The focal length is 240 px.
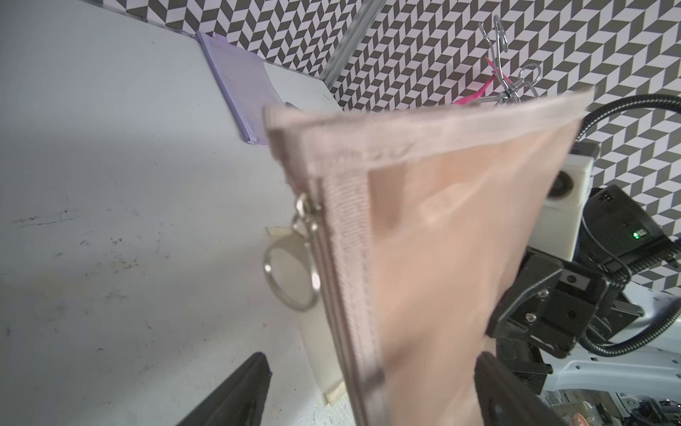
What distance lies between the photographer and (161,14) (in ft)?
1.282

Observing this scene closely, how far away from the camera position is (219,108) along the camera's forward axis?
0.396 metres

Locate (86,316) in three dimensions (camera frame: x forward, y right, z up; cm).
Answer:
(18.7, -21.0, -7.1)

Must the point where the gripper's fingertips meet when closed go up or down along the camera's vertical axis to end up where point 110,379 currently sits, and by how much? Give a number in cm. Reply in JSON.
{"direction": "down", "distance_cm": 6.2}

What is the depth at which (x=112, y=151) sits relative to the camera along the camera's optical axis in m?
0.258

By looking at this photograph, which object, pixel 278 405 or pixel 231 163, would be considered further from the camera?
pixel 231 163

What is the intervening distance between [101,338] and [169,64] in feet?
1.246

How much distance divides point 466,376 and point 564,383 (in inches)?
12.30

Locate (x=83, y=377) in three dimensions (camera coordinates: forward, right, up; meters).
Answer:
(0.172, -0.195, -0.106)

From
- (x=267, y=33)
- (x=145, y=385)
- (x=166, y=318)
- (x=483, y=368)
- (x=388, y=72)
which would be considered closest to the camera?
(x=483, y=368)

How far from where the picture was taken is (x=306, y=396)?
0.265 m

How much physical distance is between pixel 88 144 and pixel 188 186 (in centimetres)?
9.3

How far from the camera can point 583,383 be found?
0.320 metres

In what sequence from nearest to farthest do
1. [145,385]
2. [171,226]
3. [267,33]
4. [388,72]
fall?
[145,385], [171,226], [267,33], [388,72]

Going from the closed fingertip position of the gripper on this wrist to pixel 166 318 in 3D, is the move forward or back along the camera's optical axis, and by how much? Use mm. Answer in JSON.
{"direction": "forward", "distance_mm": 124}

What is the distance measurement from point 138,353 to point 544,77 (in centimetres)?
78.9

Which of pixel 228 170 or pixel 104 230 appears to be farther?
pixel 228 170

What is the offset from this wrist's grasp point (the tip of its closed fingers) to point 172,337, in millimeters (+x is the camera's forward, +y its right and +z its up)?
(120, -162, -49)

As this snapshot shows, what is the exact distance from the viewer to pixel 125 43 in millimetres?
339

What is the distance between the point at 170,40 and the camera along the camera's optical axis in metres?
0.402

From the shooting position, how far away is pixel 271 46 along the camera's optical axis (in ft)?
1.837

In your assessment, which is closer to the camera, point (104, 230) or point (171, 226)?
point (104, 230)

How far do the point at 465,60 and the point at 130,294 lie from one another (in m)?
0.737

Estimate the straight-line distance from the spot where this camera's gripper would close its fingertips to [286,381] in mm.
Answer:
212

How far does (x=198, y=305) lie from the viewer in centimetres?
24.0

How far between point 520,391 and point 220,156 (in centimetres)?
39.2

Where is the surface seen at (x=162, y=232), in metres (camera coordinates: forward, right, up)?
(0.250, -0.200, -0.012)
